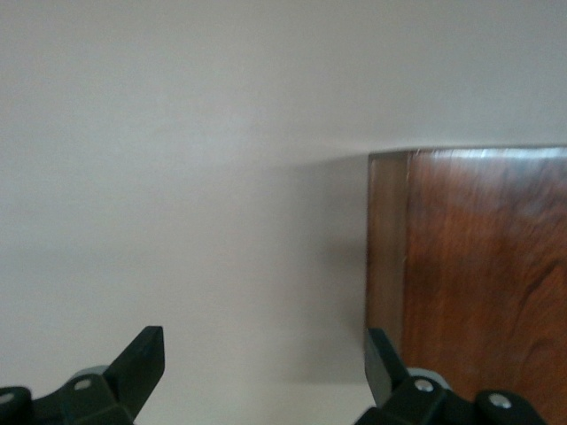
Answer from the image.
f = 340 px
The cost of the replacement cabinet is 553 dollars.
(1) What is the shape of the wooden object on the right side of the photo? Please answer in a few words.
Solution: Rectangular and box-like
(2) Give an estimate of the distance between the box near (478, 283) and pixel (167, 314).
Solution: 49.9 cm or so.
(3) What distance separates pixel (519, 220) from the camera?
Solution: I'd say 34.9 cm.
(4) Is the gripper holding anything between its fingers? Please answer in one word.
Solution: Nothing
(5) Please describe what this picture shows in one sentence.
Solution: The picture shows two black gripper fingers at the bottom edge, with a reddish-brown wooden object on the right in front of a plain, pale surface.
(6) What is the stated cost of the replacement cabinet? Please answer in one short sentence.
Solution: The replacement cabinet costs 553 dollars.
